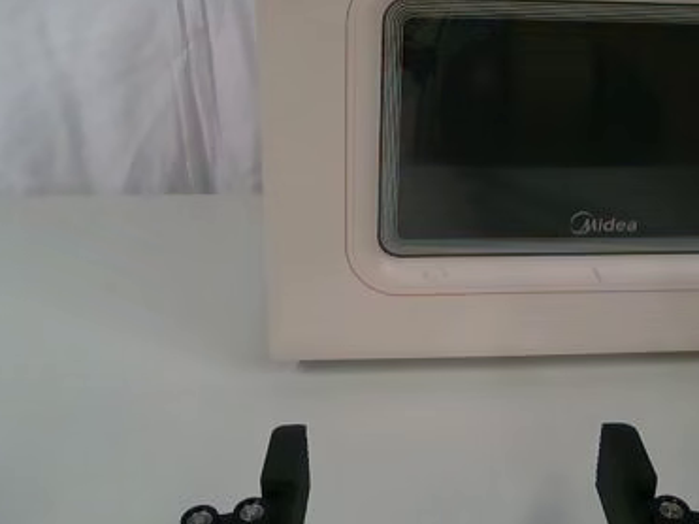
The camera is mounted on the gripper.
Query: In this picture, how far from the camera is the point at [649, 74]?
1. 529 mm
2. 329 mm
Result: 2.
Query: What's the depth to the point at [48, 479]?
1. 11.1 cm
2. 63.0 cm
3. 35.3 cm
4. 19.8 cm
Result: 3.
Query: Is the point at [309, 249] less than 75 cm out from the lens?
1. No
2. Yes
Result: 2.
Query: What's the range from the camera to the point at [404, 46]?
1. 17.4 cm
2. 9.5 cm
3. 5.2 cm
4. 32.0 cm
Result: 4.
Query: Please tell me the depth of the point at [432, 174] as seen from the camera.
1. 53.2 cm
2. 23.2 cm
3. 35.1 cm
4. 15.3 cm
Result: 3.
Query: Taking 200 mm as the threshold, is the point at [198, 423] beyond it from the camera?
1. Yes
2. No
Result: 1.
